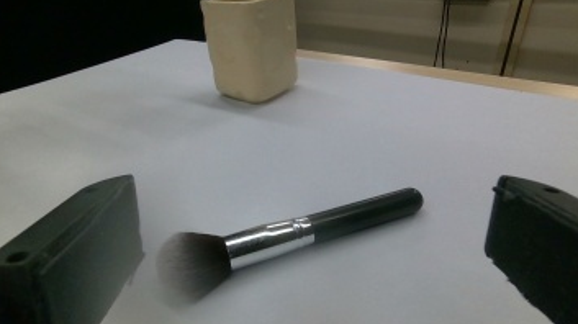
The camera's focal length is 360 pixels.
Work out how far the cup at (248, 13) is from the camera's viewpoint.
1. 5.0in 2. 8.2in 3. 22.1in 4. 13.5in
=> 4
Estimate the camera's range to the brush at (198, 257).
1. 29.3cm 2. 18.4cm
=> 2
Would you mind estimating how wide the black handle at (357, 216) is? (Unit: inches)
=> 0.7in.
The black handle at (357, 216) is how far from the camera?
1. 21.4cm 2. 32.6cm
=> 1
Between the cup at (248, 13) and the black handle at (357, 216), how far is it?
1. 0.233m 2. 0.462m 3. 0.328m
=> 1
